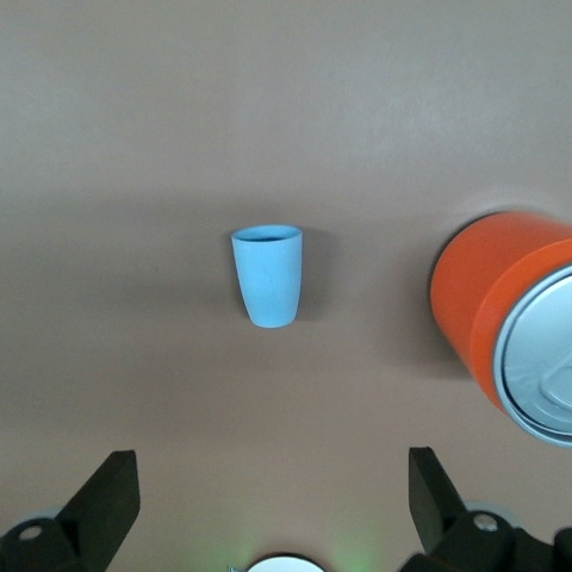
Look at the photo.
> Estimate the distance from the fingertips to the can. I need it in centimeters.
28.3 cm
> The light-blue cup sits on which side of the fingers, left or right?
Left
> How far is it, along the gripper's heading, from the fingertips to the light-blue cup, in centimeters?
33.8 cm
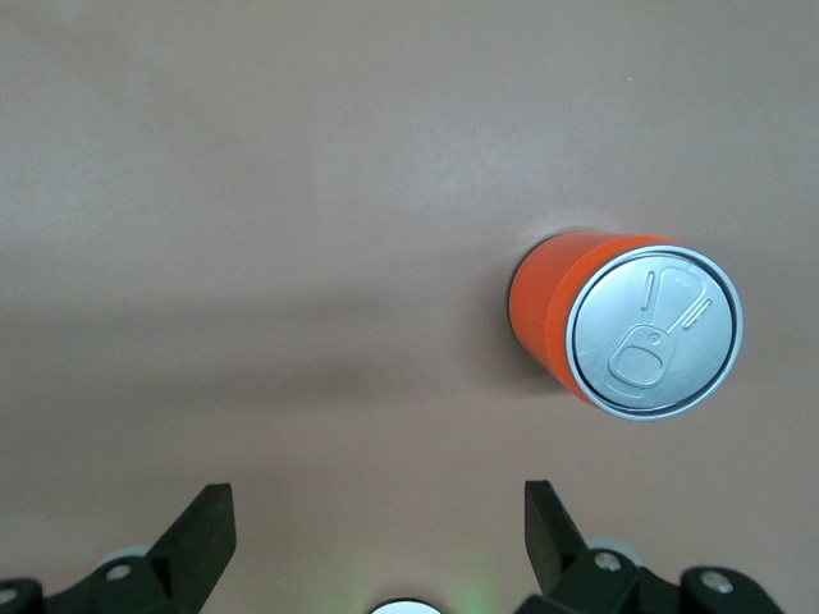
> Estimate the distance from the fingertips to the can. I need it in centimeters.
35.6 cm
